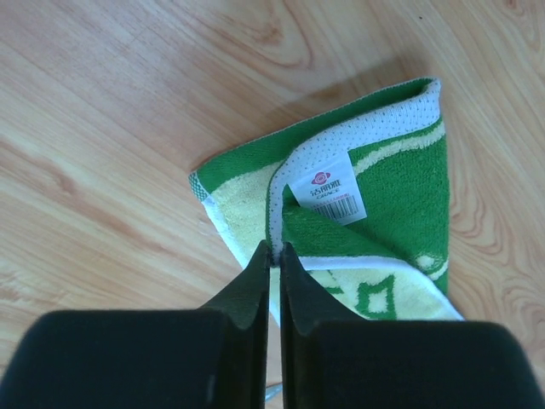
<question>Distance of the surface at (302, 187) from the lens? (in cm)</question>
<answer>It's 15.7 centimeters away.</answer>
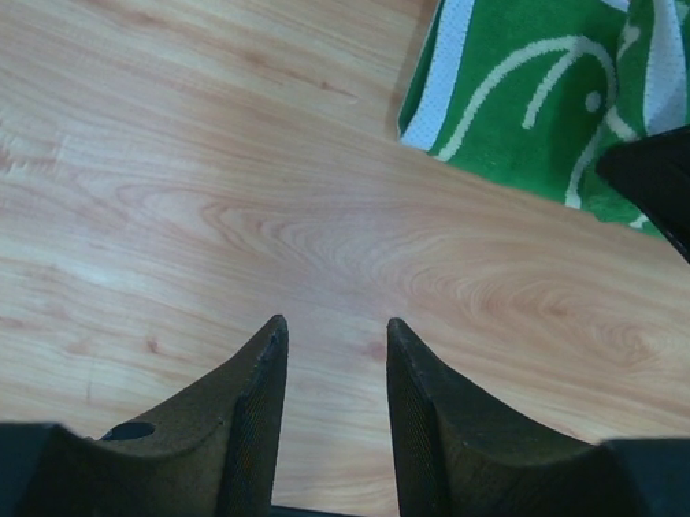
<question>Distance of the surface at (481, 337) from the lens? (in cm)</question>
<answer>It's 34.6 centimeters away.</answer>
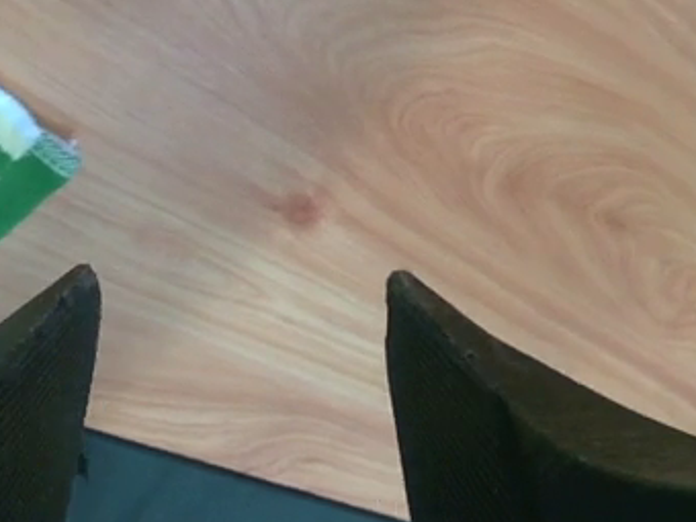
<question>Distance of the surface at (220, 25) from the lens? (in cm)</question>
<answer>It's 21.0 centimeters away.</answer>
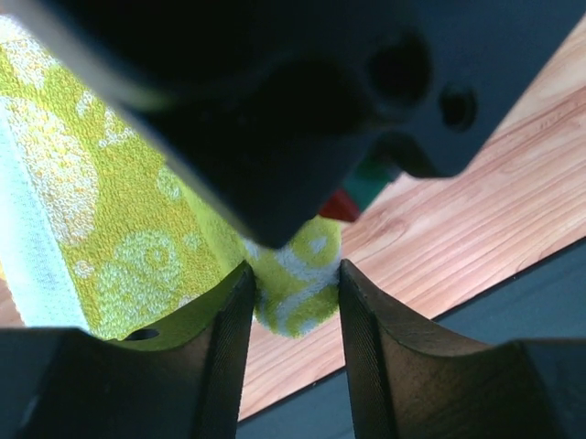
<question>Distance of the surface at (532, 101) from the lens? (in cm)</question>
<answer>It's 14.1 centimeters away.</answer>
